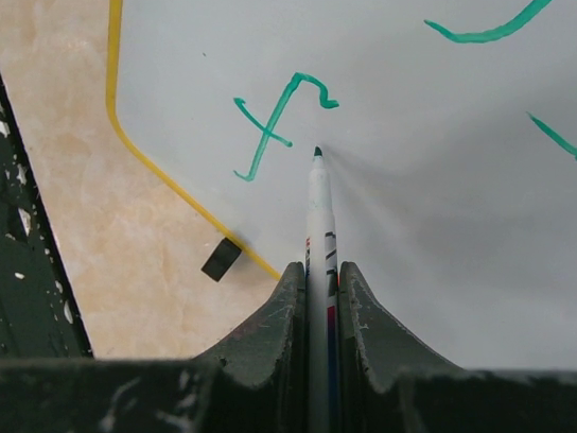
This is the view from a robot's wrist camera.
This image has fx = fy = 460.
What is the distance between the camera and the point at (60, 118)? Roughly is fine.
12 in

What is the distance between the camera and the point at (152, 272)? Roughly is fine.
12 in

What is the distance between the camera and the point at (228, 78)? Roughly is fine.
8 in

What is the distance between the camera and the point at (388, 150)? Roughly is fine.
6 in

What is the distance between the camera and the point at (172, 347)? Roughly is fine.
12 in

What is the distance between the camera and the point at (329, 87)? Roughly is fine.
6 in

